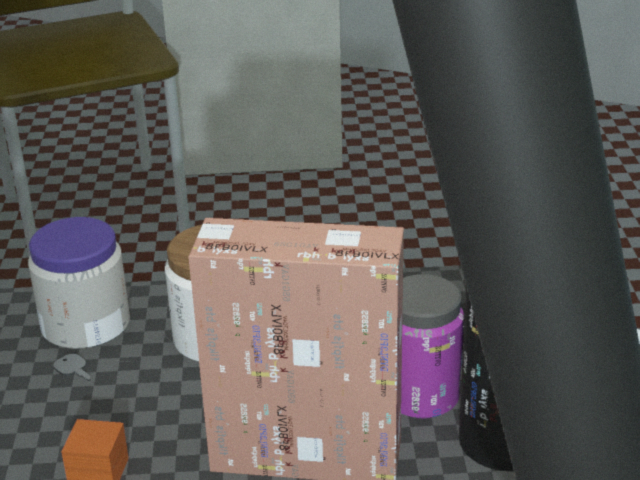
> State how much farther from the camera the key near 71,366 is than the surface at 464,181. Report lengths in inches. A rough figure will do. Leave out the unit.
22
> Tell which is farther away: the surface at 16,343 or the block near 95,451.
surface at 16,343
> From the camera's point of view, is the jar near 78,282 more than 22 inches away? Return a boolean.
true
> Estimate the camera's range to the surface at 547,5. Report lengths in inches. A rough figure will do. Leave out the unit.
18
